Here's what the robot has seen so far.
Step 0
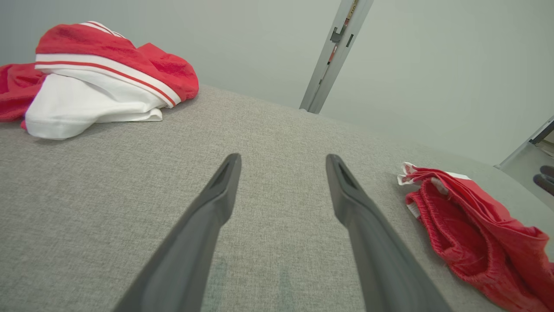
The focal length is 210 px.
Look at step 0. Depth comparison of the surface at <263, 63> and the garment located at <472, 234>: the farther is the surface at <263, 63>.
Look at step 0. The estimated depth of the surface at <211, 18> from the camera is 54.9 centimetres.
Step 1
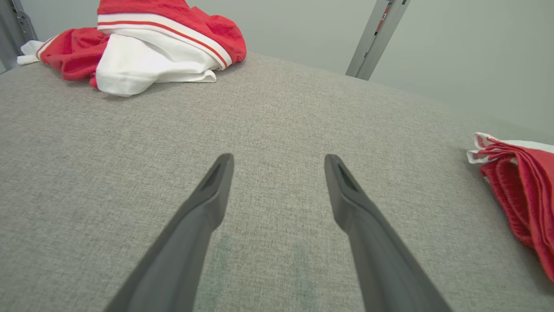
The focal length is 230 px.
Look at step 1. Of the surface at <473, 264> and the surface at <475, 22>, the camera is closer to the surface at <473, 264>.
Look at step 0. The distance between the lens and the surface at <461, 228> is 20.4 centimetres.
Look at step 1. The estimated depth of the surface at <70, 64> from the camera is 19.9 centimetres.
